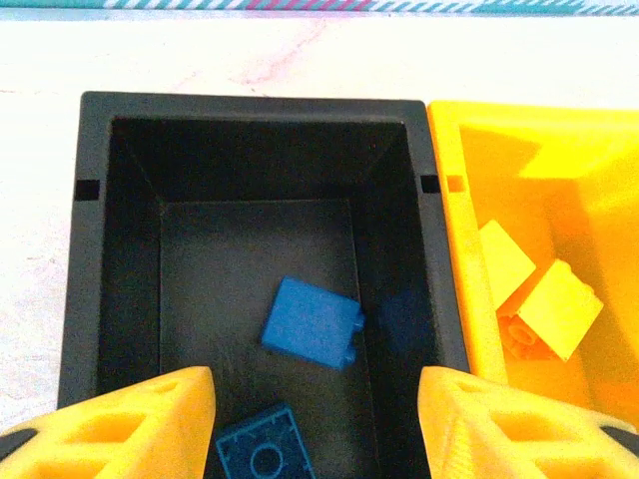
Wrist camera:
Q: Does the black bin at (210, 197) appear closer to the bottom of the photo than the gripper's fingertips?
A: No.
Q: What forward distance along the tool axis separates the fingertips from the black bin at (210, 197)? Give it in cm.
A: About 11.5 cm.
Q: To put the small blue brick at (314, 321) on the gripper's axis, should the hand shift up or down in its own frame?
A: It's down in the gripper's frame.
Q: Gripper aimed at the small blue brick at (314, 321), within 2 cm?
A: No.
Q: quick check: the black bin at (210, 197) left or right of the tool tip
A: Left!
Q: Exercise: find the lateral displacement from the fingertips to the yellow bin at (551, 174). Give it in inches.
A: Close to 4.9 in right.
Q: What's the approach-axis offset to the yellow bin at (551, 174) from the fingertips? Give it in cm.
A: The yellow bin at (551, 174): 12.9 cm.
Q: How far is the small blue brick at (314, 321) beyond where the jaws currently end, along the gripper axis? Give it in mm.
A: Approximately 75 mm.
